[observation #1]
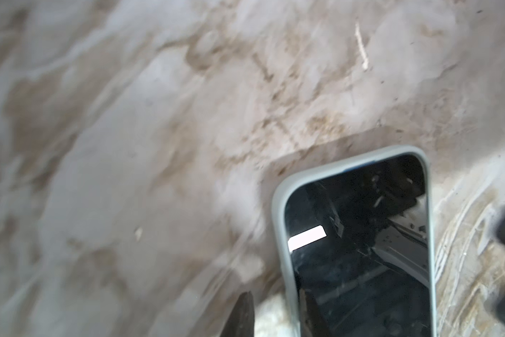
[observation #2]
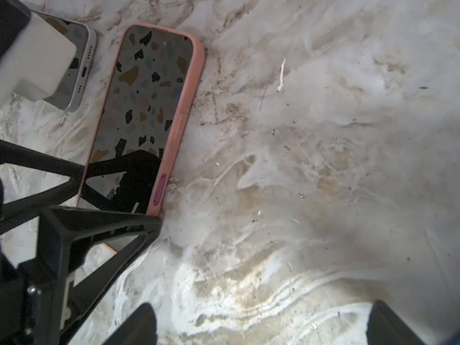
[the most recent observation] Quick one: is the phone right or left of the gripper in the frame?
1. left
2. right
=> 1
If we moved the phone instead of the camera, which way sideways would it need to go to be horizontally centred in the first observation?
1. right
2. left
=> 2
